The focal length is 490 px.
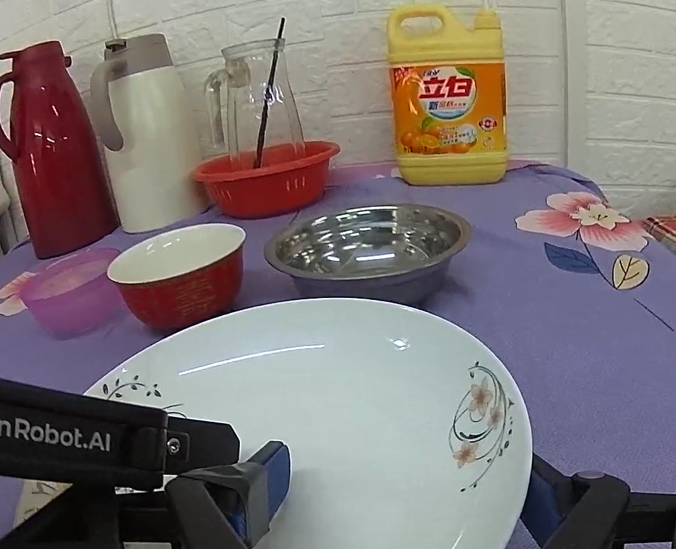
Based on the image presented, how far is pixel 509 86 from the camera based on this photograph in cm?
65.4

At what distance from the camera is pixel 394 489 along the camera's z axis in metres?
0.145

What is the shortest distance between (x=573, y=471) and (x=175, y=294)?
0.845 feet

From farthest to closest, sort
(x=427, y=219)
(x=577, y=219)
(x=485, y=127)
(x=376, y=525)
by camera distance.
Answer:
(x=485, y=127)
(x=577, y=219)
(x=427, y=219)
(x=376, y=525)

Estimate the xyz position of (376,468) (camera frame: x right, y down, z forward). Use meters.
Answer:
(0.012, 0.063, 0.154)

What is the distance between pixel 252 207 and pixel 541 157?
1.404 feet

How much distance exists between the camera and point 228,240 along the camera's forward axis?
15.22 inches

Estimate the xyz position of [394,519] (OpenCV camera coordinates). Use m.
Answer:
(0.016, 0.073, 0.135)

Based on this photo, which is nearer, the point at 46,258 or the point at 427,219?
the point at 427,219

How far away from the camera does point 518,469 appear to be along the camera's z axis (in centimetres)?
10.8

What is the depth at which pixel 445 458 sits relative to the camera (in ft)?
0.466

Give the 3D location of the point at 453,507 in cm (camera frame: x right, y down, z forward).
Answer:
(3.1, 6.5, 12.6)

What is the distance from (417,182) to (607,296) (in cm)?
34.6

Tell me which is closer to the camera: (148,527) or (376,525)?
(148,527)

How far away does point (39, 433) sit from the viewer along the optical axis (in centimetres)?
7.2

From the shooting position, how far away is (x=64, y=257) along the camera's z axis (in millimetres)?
596

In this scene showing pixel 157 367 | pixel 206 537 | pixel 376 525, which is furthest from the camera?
pixel 157 367

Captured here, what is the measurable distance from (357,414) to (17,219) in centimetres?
86.9

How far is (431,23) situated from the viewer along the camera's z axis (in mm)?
572

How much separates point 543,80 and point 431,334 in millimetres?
622

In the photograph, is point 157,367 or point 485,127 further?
point 485,127

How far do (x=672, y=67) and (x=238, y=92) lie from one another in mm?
637

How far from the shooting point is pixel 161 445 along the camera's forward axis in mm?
95
